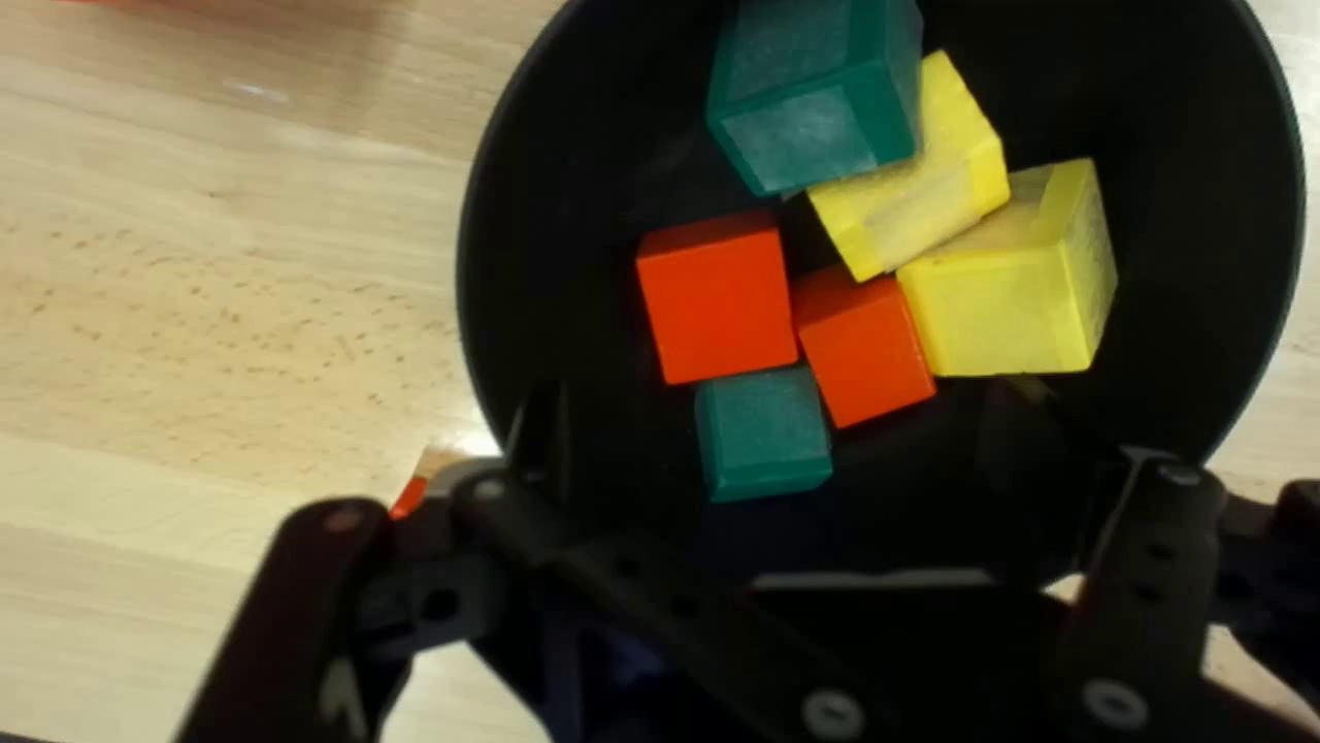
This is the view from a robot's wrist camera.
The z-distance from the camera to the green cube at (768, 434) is 20.7 cm.
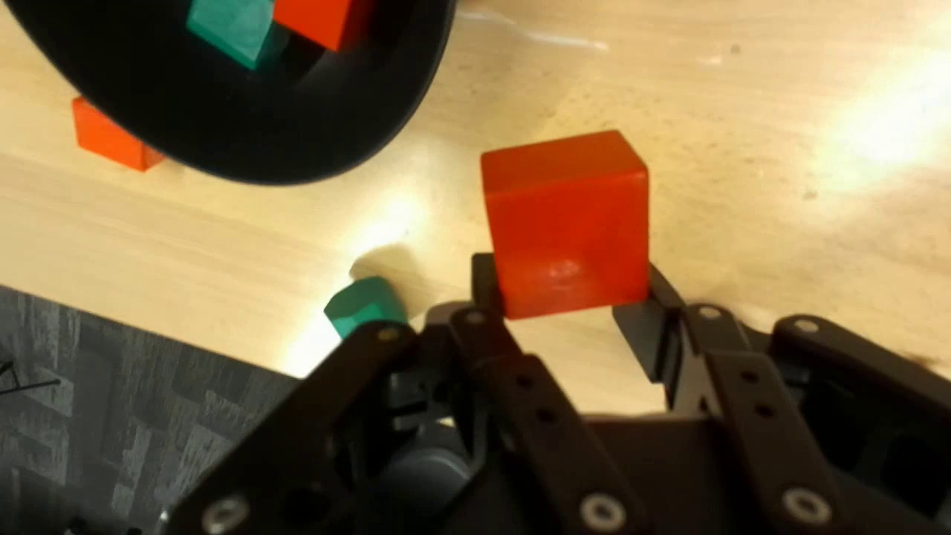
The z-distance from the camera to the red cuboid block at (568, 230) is 12.8 cm.
